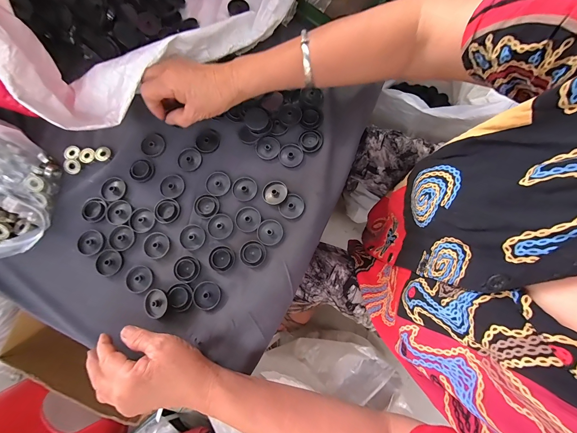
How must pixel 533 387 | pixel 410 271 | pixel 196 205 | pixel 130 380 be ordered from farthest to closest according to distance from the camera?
pixel 196 205 > pixel 410 271 > pixel 130 380 > pixel 533 387

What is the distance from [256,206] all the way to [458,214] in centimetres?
22.8

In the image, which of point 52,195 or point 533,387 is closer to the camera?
point 533,387

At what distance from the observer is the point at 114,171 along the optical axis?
365 mm

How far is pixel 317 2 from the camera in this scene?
377 mm

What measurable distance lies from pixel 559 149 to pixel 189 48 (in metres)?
0.40

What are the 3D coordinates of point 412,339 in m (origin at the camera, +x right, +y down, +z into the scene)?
(0.125, 0.124, 0.263)

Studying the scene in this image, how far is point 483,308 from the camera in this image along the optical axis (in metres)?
0.20

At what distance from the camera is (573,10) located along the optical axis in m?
0.17

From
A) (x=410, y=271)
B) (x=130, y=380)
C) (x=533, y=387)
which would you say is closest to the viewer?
(x=533, y=387)

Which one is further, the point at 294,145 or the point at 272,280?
the point at 294,145

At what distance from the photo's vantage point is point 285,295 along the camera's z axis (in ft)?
1.07

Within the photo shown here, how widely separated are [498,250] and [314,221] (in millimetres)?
190

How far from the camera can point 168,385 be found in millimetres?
256

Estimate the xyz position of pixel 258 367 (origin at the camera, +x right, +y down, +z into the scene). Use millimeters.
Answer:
(-56, 282, 487)

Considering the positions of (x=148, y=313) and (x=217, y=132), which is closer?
(x=148, y=313)

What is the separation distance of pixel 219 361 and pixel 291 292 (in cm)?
11.7

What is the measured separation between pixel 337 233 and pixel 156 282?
1.984 ft

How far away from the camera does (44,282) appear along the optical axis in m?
0.34

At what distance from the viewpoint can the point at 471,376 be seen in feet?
0.69

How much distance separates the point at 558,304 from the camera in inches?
6.19

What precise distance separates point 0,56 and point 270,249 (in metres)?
0.33

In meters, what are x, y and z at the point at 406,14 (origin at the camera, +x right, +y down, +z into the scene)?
(0.118, -0.201, 0.259)
